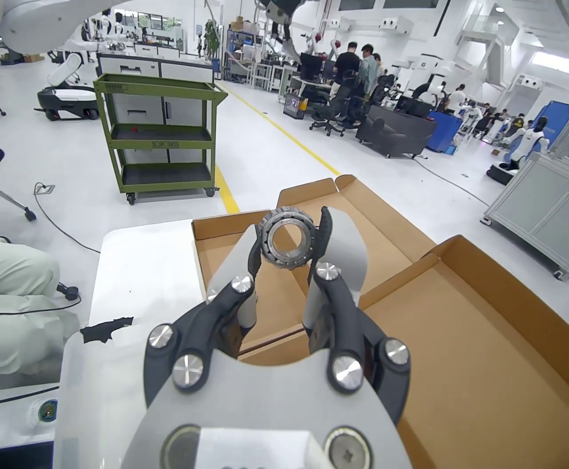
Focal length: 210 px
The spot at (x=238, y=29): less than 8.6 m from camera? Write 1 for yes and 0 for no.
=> 1
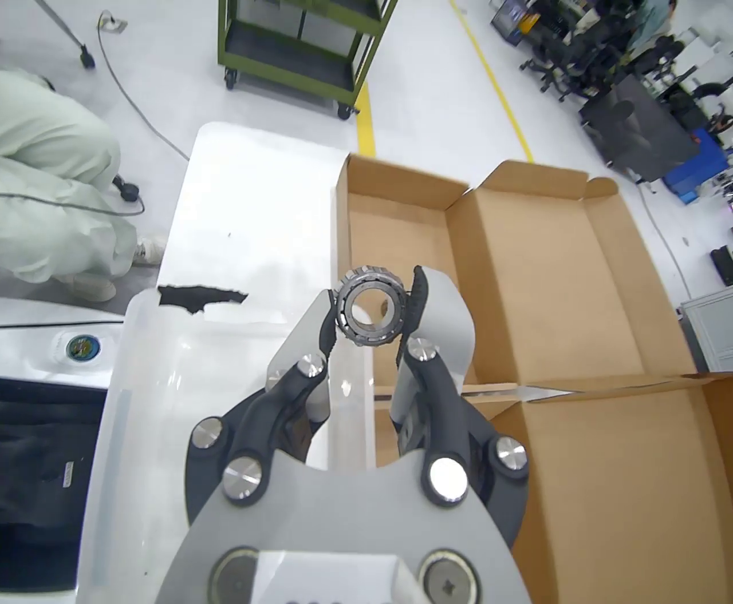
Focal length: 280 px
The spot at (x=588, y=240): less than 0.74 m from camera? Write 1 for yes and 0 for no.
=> 1
